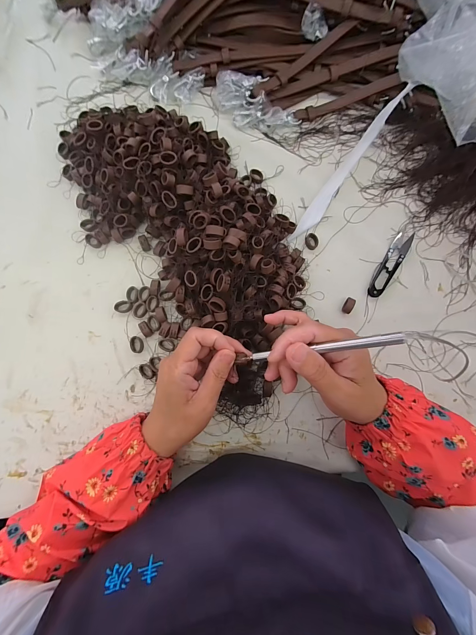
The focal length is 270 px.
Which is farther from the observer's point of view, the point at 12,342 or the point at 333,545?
the point at 12,342

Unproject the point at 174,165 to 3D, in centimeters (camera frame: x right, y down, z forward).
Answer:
(-7.6, -18.1, 32.0)

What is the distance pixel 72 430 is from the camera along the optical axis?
12.94 inches

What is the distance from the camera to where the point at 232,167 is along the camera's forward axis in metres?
0.374

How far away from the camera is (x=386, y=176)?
0.373 meters

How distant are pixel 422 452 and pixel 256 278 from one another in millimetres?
235

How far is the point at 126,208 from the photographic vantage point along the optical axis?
352mm

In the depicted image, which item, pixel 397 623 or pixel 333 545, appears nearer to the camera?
pixel 397 623

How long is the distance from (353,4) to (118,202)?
0.401 metres

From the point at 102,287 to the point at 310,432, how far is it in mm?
327

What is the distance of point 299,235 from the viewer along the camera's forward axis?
36.3cm

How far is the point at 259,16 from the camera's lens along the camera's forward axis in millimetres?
379

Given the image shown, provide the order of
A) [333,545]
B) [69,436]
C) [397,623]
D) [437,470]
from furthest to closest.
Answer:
1. [69,436]
2. [437,470]
3. [333,545]
4. [397,623]

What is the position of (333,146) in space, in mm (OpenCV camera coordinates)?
(136, -245, 385)

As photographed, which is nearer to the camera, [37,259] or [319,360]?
[319,360]

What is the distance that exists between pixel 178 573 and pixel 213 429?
14.5cm

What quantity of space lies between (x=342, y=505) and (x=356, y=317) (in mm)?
211

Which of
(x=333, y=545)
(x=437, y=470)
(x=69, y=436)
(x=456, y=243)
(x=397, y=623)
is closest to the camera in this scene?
(x=397, y=623)

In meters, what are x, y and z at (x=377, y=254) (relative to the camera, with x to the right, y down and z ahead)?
(0.187, -0.085, 0.360)

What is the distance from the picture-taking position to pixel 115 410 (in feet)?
1.093

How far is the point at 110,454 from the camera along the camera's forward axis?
0.848 ft

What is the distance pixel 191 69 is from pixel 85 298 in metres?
0.356

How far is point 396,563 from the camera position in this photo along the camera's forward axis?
0.631ft
